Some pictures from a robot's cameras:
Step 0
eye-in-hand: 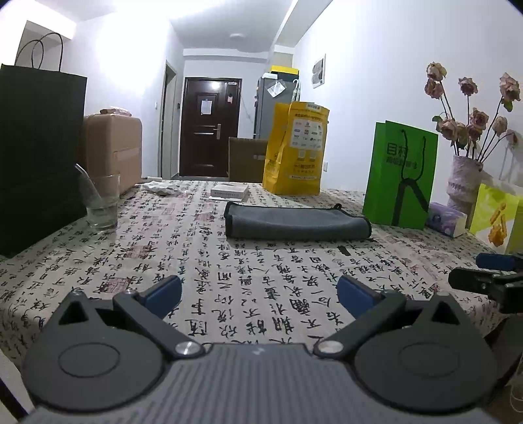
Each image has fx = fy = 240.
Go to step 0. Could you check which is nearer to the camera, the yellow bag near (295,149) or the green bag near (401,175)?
the green bag
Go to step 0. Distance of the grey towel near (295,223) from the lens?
475 millimeters
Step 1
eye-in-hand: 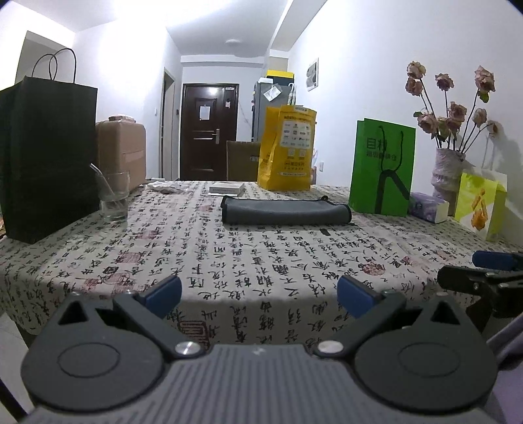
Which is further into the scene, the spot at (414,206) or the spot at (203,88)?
the spot at (203,88)
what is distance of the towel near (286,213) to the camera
513 millimeters
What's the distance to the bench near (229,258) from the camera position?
361 millimeters
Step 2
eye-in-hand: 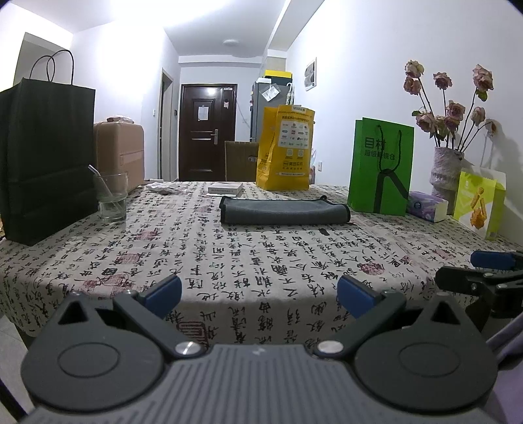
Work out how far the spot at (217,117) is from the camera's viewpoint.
4630 millimeters
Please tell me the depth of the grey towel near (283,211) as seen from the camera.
519 millimeters
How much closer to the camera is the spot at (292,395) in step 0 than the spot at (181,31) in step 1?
2830 millimeters
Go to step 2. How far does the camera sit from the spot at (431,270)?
331 millimeters
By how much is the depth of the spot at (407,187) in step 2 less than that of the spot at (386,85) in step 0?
564 millimeters
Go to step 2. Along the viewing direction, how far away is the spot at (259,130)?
3269 millimeters
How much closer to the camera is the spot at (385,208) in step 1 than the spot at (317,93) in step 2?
1610 millimeters
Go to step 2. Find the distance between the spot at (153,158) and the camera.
3305 millimeters
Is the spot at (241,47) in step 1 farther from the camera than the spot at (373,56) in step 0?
yes
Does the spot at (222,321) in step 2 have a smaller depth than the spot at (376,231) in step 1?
yes
